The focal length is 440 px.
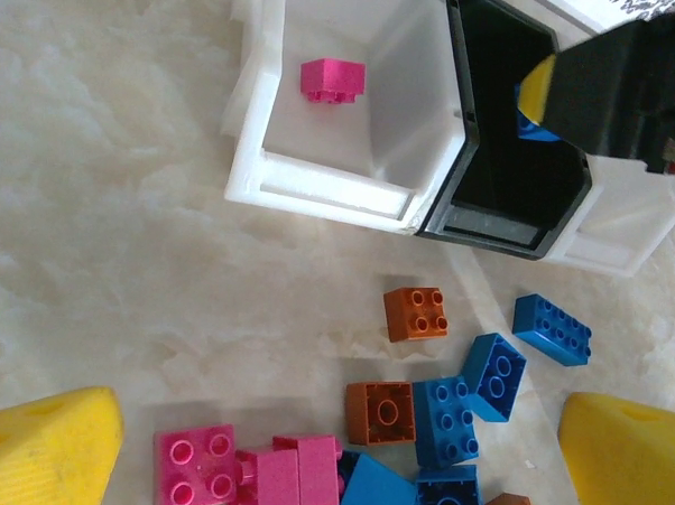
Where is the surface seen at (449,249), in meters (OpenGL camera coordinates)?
(0.083, 0.002, -0.329)

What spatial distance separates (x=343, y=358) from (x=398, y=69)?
0.20 metres

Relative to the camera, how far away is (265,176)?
0.23 metres

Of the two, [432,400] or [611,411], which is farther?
[432,400]

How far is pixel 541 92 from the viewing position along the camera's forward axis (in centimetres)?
23.1

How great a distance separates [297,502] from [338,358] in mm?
83

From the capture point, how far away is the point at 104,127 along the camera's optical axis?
0.756ft

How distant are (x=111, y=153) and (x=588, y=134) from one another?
239 millimetres

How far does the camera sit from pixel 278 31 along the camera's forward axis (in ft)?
0.68

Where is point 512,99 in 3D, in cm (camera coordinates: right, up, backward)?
(14.6, 12.8, -36.5)

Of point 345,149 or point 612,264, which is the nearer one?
point 345,149

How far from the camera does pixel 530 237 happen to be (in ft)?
1.06

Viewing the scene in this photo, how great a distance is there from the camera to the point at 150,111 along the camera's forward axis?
246mm

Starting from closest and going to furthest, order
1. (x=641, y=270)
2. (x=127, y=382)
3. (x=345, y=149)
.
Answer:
1. (x=127, y=382)
2. (x=345, y=149)
3. (x=641, y=270)

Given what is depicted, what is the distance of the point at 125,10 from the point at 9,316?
0.18 meters

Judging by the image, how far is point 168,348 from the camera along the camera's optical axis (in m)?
0.21

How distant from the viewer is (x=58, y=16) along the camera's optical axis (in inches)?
9.31

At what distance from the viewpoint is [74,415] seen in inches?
3.11

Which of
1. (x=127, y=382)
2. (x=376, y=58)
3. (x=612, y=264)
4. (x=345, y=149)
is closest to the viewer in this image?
(x=127, y=382)

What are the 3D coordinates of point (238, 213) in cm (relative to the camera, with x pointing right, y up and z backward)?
(-5.7, 2.2, -25.4)

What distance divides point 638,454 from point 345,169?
0.823 ft

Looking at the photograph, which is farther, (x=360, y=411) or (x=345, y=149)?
(x=345, y=149)
